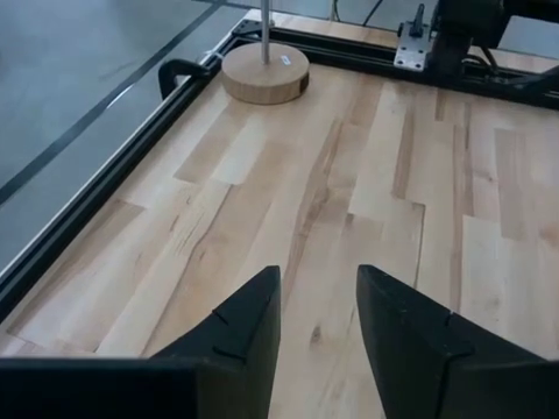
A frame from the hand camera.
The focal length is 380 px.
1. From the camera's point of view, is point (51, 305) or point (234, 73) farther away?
point (234, 73)
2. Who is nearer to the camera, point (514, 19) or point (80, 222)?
point (80, 222)
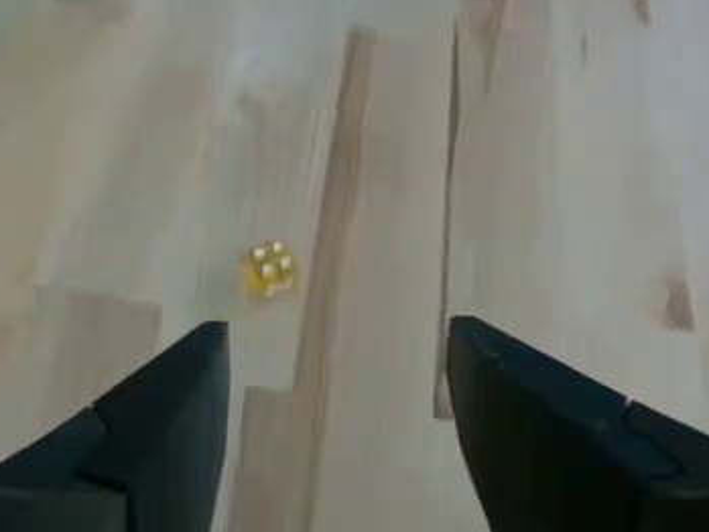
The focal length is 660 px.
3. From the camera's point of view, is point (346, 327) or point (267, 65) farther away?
point (267, 65)
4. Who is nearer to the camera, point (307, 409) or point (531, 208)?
point (307, 409)
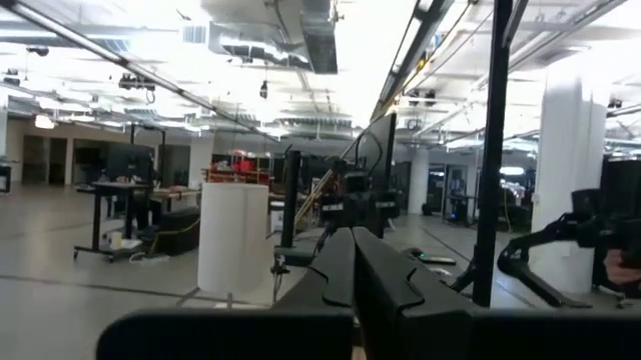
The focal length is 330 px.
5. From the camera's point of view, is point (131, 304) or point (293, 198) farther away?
point (131, 304)
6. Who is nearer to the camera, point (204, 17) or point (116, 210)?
point (204, 17)
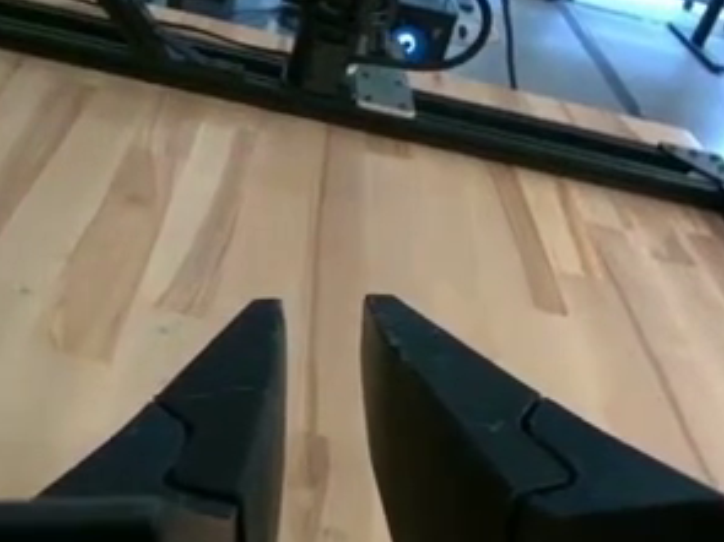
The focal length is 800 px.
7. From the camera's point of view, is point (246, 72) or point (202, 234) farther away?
point (246, 72)
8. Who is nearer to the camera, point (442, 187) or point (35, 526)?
point (35, 526)
